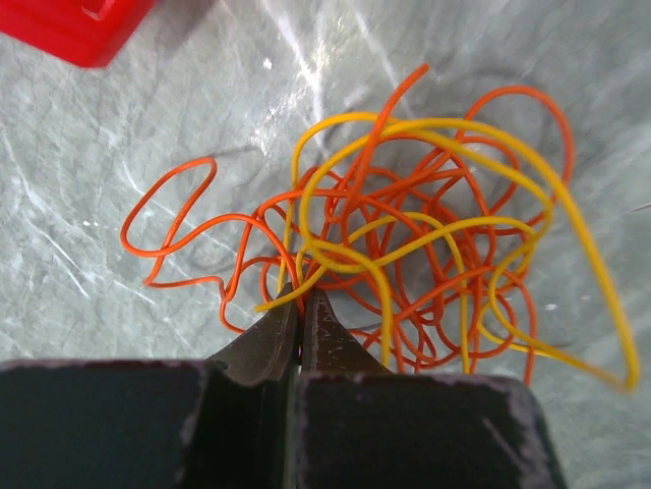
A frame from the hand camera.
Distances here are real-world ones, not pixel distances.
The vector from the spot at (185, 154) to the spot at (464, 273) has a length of four inches.
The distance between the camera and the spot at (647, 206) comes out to five inches.
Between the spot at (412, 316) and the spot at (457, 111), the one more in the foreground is the spot at (457, 111).
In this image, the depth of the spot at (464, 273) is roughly five inches.
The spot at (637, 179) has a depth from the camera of five inches.
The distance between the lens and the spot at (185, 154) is six inches.
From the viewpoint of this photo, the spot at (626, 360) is six inches away.
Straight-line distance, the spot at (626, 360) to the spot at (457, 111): four inches.
